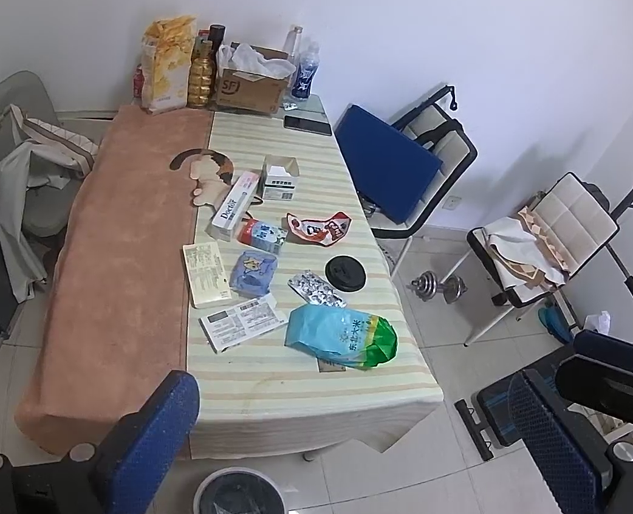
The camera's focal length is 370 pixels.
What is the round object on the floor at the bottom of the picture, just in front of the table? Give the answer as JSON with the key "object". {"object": "trash bin"}
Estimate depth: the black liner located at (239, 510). 97.4 cm
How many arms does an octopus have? An octopus has eight arms.
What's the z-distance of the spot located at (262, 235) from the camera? 78.8 cm
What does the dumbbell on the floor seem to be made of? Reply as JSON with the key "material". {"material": "metal"}
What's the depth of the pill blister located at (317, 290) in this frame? 76.9 cm
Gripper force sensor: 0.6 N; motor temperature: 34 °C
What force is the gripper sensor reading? 0.6 N
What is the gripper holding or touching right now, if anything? Nothing
